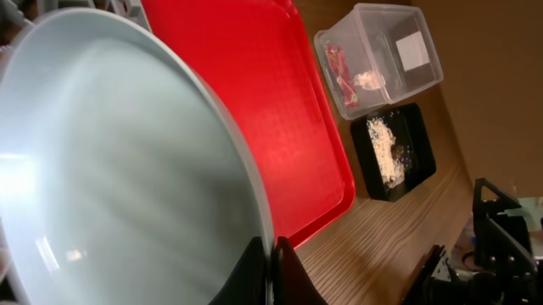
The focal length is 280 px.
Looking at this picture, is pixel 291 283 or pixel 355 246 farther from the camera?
pixel 355 246

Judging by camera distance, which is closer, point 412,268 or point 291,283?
point 291,283

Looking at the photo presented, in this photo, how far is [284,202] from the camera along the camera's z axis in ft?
1.37

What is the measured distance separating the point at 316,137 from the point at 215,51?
0.22 metres

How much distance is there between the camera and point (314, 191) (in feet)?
1.51

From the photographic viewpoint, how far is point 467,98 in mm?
868

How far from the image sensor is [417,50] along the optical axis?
663mm

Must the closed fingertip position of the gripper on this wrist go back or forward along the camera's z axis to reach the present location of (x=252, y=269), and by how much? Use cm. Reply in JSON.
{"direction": "back", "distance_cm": 2.7}

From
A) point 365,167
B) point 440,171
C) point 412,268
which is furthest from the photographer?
point 440,171

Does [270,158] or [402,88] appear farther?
[402,88]

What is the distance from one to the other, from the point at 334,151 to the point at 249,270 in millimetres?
458

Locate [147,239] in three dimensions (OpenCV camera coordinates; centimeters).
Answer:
(-7.3, 5.0, 16.0)

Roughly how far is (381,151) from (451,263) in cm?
37.4

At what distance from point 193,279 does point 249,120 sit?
10.99 inches

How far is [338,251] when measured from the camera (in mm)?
476

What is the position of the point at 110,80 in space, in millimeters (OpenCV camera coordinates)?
(-85, -38, 144)

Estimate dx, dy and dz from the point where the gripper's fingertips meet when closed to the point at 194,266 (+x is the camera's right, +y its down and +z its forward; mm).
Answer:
(-40, 27, 52)

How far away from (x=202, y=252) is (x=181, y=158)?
0.163ft

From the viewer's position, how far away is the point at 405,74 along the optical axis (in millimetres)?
701

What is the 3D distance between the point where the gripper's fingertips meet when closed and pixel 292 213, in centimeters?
33.3

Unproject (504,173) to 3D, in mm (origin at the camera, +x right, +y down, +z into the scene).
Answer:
(738, 63, 864)

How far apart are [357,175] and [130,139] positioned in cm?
46.9

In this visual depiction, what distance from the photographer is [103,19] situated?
0.12 meters

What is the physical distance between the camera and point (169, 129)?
5.44 inches

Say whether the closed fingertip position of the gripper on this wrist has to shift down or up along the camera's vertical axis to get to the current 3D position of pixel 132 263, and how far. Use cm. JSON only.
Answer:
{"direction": "down", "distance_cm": 3.1}

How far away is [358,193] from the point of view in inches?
21.19

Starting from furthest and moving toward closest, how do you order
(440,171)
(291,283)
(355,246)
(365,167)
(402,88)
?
(440,171)
(402,88)
(365,167)
(355,246)
(291,283)
